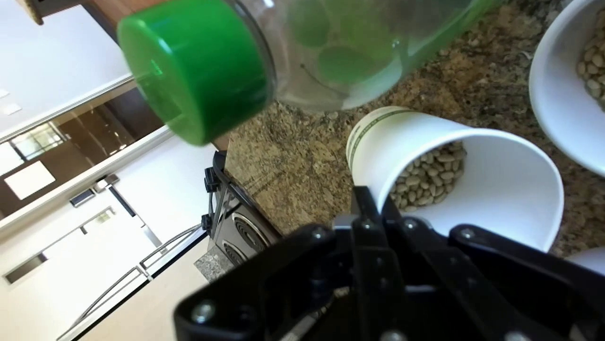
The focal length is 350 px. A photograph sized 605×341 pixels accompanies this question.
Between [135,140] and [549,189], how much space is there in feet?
9.555

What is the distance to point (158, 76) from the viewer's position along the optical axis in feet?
0.325

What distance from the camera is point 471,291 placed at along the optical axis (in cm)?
8.6

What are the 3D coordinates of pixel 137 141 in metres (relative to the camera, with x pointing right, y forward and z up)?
(-1.245, 2.576, 0.215)

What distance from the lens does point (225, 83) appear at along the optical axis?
0.314 ft

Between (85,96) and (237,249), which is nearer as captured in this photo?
(237,249)

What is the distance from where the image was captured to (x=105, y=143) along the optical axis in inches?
103.34

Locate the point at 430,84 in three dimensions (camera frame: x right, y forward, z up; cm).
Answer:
(12.0, 33.2, 8.3)

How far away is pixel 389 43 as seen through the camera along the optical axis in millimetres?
119

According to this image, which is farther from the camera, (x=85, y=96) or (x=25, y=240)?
(x=85, y=96)

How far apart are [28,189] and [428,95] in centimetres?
289.6

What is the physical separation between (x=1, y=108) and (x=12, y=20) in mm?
719

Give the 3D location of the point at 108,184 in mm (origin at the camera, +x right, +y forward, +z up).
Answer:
(-1411, 2498, -98)

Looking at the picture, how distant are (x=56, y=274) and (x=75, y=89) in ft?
4.229

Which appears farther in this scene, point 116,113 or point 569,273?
point 116,113

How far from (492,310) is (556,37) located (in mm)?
179

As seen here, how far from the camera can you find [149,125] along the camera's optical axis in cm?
276.4

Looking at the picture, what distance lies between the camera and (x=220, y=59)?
0.309 feet

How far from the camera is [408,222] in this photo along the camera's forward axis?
0.128 m

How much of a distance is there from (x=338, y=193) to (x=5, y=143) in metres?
2.874

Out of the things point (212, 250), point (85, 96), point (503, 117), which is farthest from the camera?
point (85, 96)

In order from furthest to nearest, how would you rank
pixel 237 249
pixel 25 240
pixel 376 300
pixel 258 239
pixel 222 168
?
1. pixel 25 240
2. pixel 237 249
3. pixel 258 239
4. pixel 222 168
5. pixel 376 300

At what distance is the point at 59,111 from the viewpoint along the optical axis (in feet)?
8.030
